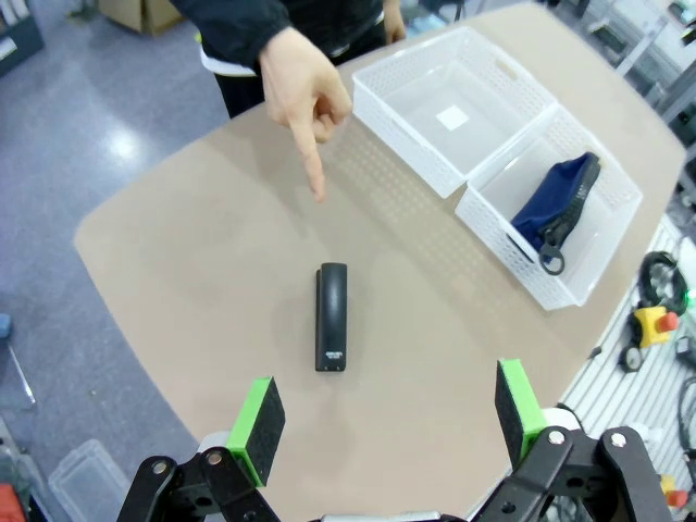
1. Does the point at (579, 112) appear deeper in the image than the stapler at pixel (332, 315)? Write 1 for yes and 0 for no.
1
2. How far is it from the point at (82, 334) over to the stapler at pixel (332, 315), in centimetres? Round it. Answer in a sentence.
The 3D distance between the point at (82, 334) and the stapler at pixel (332, 315) comes to 127 cm.
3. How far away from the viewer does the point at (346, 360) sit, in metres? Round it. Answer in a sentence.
The z-distance from the camera to the point at (346, 360) is 0.41 m.
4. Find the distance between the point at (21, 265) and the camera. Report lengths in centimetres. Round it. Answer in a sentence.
Along the camera's viewing axis, the point at (21, 265) is 124 cm out.
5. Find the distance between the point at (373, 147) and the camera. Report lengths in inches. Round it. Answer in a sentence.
Relative to the camera, the point at (373, 147) sits at a depth of 22 in.
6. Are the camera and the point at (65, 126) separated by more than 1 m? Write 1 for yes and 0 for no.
1
